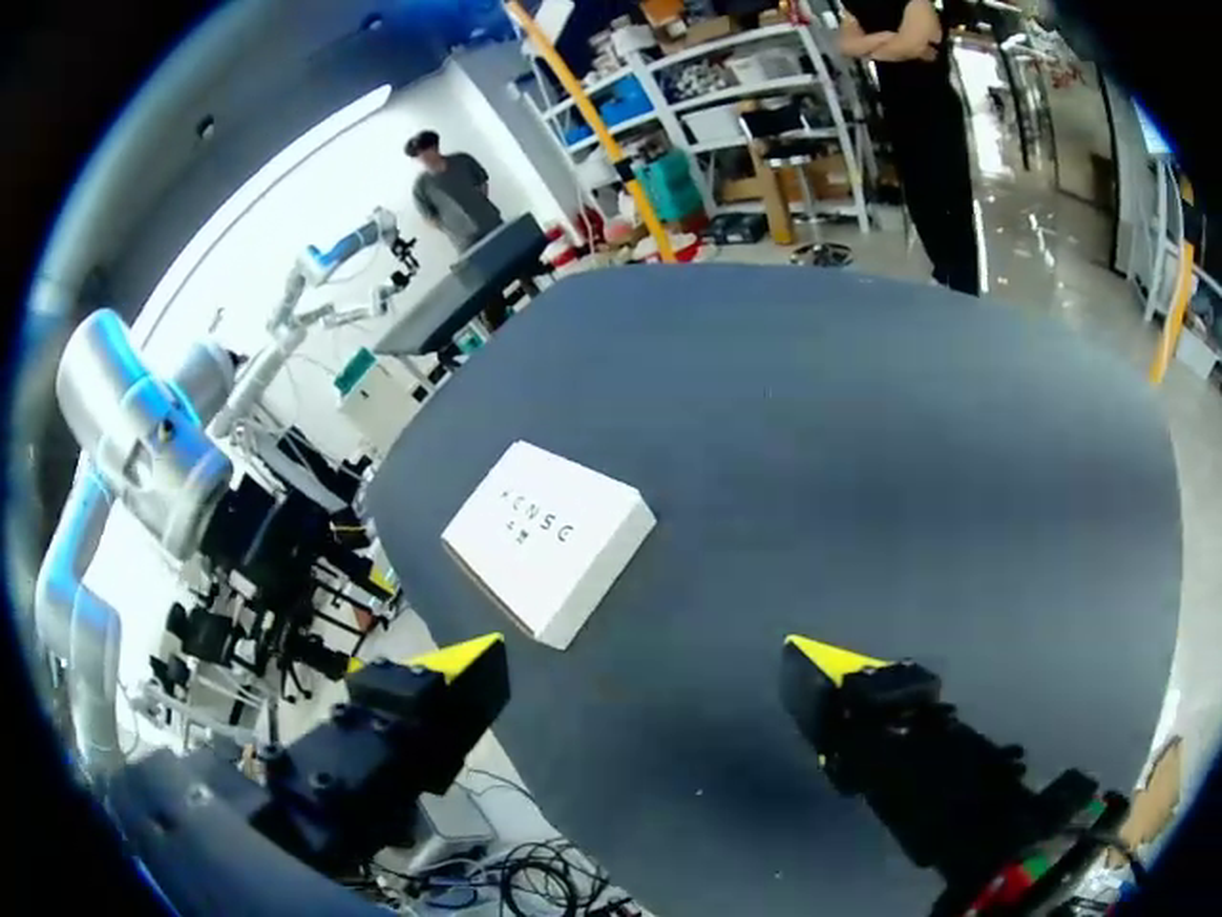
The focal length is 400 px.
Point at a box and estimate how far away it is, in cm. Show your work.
Pixel: (548, 533)
Edge pixels: (496, 600), (593, 470)
Size in pixels = √((593 - 496)² + (600 - 470)²) = 162 px
Real size ≈ 15.2 cm
Distance = focal length × real size / size in pixels = 400 × 15.2 / 162 = 37.5 cm
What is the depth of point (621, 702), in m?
0.28
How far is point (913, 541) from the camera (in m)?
0.25
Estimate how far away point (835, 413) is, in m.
0.34
